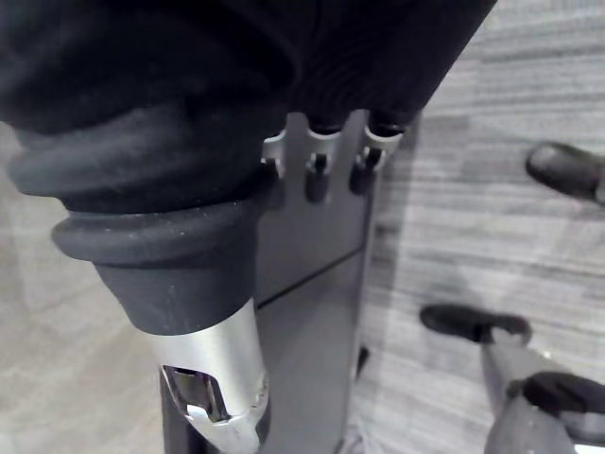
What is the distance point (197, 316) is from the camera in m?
0.067

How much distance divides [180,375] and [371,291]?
2.194 feet

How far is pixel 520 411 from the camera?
0.286 m

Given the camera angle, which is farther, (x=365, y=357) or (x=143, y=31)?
(x=365, y=357)

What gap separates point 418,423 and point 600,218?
1.882 ft

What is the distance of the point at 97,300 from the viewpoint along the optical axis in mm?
154

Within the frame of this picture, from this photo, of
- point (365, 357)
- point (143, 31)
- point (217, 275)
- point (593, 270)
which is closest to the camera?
point (143, 31)

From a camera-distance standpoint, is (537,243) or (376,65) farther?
(537,243)

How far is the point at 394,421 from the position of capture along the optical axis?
0.725 metres

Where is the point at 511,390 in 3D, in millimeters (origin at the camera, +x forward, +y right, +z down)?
(334, 257, 178)

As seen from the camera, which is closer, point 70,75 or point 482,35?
point 70,75

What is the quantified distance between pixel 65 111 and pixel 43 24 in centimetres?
1.1

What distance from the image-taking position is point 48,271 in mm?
133

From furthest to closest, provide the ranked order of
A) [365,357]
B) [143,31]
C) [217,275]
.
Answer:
1. [365,357]
2. [217,275]
3. [143,31]

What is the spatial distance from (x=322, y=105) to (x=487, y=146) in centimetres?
56.7

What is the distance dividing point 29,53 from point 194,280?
0.044 metres

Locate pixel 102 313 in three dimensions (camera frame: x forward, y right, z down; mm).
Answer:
(157, -106, 41)

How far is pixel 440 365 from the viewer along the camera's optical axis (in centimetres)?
64.3

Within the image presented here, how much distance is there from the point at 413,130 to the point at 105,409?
641 millimetres

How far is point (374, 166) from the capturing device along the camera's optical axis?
16.9 centimetres

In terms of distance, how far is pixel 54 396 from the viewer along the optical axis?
0.469 ft

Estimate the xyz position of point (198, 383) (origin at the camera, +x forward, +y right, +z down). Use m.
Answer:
(0.075, -0.025, 0.038)

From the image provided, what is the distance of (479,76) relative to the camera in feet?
1.689
